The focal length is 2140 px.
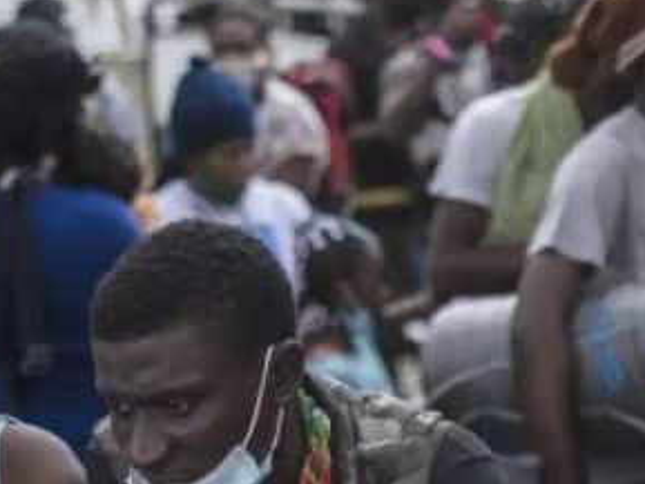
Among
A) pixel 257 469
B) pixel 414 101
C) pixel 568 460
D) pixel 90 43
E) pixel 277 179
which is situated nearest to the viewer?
pixel 257 469

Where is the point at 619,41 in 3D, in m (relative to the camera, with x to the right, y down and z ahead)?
(0.66, -0.44, 4.72)

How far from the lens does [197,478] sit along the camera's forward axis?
7.81 ft

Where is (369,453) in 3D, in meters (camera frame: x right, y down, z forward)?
(0.05, 0.24, 2.43)

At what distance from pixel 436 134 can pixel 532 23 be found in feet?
8.50

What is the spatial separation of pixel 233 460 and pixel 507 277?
334 cm

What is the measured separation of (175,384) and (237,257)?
168mm

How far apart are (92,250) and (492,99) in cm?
178

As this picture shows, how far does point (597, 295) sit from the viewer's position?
14.6 ft

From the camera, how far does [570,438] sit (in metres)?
4.33

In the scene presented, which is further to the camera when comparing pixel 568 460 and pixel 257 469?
pixel 568 460

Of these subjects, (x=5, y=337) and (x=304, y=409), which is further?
(x=5, y=337)

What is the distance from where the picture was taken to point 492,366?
15.4 feet

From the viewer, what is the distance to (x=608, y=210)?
4.43 metres

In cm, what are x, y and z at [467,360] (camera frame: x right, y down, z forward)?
(32, 26, 474)

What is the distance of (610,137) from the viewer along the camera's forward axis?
4509mm

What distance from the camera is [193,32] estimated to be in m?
13.8

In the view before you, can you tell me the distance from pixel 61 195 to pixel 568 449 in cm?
120

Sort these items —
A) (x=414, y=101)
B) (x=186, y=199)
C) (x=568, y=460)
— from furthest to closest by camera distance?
(x=414, y=101) → (x=186, y=199) → (x=568, y=460)

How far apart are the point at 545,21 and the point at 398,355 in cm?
177

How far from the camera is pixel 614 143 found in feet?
14.8

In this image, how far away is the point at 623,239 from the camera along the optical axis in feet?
14.8

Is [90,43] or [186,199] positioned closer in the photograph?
[186,199]
